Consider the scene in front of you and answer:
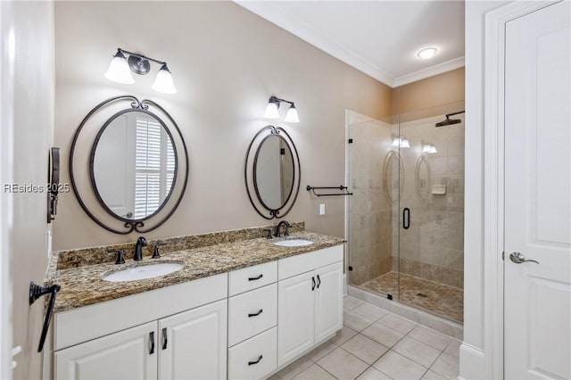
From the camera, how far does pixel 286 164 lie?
8.20ft

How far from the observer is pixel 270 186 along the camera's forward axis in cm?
238

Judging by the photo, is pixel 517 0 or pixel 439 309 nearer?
pixel 517 0

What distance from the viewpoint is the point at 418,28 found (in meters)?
2.56

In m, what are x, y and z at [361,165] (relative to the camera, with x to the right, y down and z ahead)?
(0.94, -0.30, 3.19)

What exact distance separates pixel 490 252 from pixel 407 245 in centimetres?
158

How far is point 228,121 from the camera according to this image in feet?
6.86

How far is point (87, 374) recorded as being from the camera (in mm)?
1068

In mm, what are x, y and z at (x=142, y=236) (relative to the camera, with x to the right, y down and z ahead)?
(-927, 303, 1681)

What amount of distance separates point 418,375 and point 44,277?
7.37 feet

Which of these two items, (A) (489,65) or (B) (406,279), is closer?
(A) (489,65)

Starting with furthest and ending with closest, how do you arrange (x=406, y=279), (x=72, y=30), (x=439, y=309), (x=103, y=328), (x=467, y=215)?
(x=406, y=279) → (x=439, y=309) → (x=467, y=215) → (x=72, y=30) → (x=103, y=328)

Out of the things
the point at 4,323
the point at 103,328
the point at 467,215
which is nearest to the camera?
the point at 4,323

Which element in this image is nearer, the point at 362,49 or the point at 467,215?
the point at 467,215

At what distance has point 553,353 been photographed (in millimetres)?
1461

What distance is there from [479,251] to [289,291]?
1285 millimetres

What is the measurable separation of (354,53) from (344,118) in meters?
0.75

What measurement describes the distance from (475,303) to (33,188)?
2319 millimetres

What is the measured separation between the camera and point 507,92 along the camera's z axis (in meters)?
1.61

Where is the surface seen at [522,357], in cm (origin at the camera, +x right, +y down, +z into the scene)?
(142, 100, 156)

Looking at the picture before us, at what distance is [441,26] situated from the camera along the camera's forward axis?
2.52m

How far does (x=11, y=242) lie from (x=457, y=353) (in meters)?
2.69

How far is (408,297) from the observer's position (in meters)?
2.79
